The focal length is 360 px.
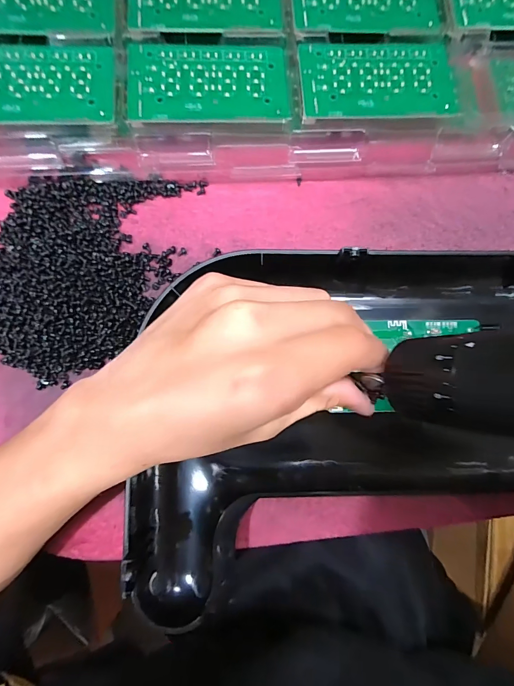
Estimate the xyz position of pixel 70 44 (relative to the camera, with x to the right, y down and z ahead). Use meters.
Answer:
(-0.126, -0.201, 0.240)

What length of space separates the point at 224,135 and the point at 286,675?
14.99 inches

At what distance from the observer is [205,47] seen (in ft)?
0.806

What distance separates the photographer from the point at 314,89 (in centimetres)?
24.3

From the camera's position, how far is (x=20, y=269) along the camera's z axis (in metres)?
0.227

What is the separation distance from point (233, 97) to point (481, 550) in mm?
608

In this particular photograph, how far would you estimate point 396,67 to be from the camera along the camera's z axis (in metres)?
0.250

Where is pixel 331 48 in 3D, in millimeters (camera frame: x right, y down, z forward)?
(52, -207, 250)

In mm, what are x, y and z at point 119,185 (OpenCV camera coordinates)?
(-97, -110, 250)

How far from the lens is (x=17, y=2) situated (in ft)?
0.793

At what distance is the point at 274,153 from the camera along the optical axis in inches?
9.88

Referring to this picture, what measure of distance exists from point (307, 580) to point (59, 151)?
1.326ft

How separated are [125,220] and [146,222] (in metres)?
0.015

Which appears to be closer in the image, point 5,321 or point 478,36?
point 5,321

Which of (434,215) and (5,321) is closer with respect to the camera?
(5,321)

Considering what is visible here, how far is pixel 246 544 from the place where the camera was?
22.5 cm

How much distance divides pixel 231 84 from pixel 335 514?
0.295 m

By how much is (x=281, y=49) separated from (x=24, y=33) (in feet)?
0.570

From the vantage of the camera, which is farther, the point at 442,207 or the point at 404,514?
the point at 442,207

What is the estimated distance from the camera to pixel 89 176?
0.247 m

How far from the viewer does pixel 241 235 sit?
254mm
